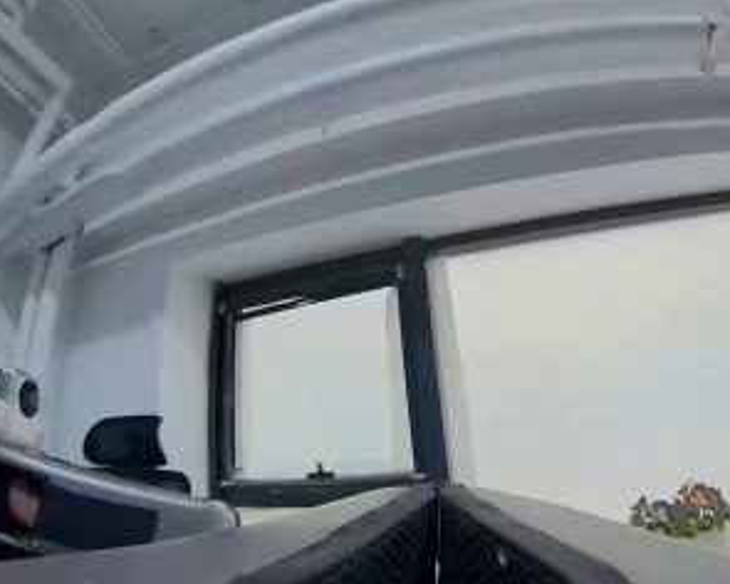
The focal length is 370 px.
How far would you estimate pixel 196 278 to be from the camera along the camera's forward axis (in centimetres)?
160.7

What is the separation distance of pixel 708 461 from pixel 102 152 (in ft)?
7.532

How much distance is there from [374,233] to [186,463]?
112.2 centimetres

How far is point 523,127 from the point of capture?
1134 millimetres

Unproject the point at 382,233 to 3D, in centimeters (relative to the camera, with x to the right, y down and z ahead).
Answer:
(6.2, -21.7, 138.2)

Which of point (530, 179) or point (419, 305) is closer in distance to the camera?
point (530, 179)

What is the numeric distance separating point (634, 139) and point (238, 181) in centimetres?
144.1

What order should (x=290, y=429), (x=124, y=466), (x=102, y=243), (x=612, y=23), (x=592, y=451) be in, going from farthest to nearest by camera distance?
(x=102, y=243) > (x=290, y=429) > (x=124, y=466) > (x=592, y=451) > (x=612, y=23)

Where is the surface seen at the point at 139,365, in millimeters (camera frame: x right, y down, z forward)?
(-889, 275, 1385)

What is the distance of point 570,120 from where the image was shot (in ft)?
3.559

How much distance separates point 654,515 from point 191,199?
178.4 cm

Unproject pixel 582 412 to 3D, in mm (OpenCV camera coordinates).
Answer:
(725, 409, 1083)

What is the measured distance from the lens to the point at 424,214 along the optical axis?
49.45 inches

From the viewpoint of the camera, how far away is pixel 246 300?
65.01 inches

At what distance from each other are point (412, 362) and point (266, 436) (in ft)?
2.283

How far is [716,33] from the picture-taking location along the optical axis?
646 millimetres

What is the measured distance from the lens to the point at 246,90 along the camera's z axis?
99.5cm

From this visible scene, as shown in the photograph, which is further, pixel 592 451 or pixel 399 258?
pixel 399 258

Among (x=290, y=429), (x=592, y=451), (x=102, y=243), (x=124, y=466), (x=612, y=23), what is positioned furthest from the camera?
(x=102, y=243)

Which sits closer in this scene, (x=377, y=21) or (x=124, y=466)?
(x=377, y=21)

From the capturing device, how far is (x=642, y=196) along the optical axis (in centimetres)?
113.0

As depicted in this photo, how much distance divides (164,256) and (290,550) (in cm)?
170.7

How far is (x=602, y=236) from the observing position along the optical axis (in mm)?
1244
